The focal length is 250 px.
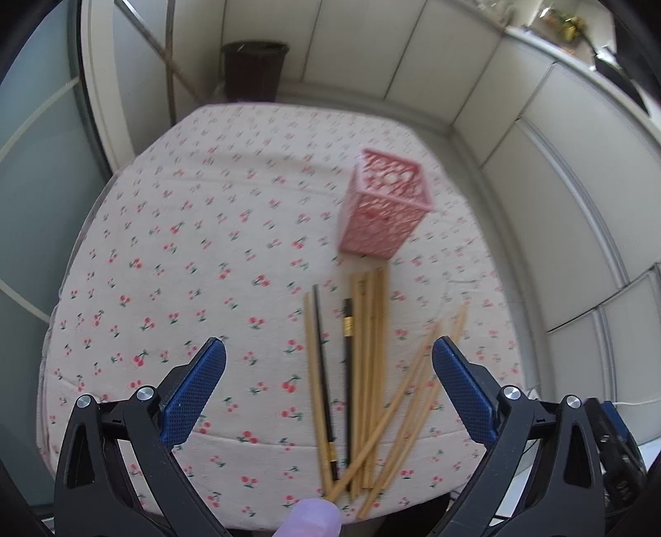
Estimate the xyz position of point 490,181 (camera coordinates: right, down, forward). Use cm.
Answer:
(66.3, -36.5, 85.8)

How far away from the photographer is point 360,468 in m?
0.18

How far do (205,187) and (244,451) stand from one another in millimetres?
311

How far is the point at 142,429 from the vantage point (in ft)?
0.15

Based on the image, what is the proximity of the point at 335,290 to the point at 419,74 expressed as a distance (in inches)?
46.02

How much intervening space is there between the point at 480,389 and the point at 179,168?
0.41 meters

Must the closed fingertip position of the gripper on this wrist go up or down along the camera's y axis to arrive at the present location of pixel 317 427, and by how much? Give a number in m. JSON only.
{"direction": "down", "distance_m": 0.106}

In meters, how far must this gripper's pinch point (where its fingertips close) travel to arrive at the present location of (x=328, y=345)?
0.12

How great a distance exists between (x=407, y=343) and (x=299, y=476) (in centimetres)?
17.5

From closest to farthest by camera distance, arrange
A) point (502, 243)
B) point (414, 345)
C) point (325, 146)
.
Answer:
point (414, 345) < point (325, 146) < point (502, 243)

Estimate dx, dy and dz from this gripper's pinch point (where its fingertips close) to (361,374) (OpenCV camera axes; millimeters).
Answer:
(31, 66, 100)

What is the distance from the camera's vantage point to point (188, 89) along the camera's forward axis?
1.353 ft

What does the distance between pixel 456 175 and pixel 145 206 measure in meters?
1.12

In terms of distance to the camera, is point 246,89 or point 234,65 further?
point 246,89

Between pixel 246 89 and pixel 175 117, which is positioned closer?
pixel 175 117

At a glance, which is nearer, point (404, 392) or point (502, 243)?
point (404, 392)

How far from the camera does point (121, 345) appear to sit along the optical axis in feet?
0.60

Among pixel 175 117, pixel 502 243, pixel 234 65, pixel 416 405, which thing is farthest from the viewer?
pixel 502 243

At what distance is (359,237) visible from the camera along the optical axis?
274 mm

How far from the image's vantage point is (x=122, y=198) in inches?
10.24

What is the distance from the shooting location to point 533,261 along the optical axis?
64.7 cm

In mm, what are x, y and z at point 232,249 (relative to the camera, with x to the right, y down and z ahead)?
(-107, -22, 266)

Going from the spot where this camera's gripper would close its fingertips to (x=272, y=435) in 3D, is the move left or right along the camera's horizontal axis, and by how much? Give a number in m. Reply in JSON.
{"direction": "left", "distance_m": 0.050}

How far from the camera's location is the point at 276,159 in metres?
0.35

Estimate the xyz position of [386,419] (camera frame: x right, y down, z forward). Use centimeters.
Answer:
(5.4, 14.2, 20.8)

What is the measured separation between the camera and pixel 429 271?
315 millimetres

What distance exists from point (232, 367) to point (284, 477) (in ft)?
0.37
